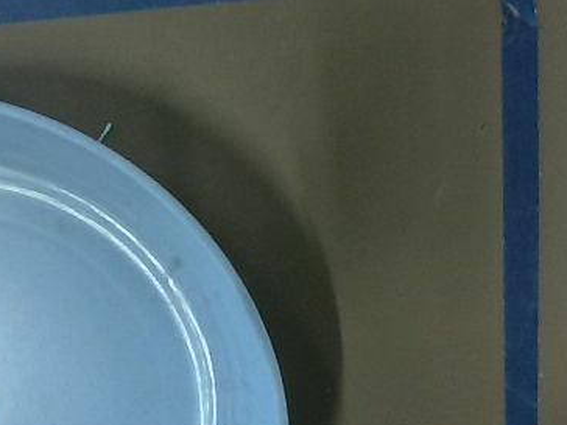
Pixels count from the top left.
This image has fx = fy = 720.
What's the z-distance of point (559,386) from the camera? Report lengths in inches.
8.7 in
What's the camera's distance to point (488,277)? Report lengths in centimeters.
21.4 cm
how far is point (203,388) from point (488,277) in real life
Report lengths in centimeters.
9.1 cm
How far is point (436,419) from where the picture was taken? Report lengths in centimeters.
22.5 cm
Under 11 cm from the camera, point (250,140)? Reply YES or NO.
NO
